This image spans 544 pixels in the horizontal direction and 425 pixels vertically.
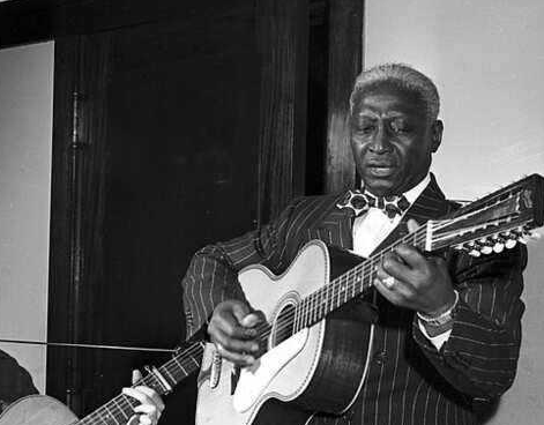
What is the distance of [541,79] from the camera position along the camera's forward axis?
10.1 ft

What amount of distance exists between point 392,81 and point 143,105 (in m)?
1.21

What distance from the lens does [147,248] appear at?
150 inches

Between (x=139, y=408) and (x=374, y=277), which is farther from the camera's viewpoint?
(x=139, y=408)

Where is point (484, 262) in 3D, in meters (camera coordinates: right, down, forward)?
(0.37, 0.09, 2.50)

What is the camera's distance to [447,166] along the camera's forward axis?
3208mm

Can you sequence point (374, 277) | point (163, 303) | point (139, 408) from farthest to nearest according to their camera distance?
point (163, 303)
point (139, 408)
point (374, 277)

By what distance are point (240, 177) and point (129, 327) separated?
0.55m

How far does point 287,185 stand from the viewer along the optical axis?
346cm

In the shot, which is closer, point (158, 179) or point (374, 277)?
point (374, 277)

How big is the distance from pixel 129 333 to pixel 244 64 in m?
0.80

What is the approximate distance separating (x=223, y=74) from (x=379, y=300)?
1189mm

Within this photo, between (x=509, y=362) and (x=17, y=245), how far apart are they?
1.98m

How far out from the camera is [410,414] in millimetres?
2638

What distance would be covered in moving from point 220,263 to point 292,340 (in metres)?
0.35

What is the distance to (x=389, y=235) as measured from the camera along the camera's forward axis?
2.63m

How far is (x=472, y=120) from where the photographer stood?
318cm

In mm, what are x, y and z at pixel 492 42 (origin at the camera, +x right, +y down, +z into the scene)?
(487, -375, 3165)

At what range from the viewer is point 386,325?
2.61 m

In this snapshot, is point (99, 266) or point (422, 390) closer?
point (422, 390)

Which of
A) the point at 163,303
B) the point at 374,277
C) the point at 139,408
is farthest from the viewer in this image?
the point at 163,303

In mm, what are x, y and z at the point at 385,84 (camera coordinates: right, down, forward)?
(221, -249, 2801)

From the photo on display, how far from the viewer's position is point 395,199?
273 centimetres
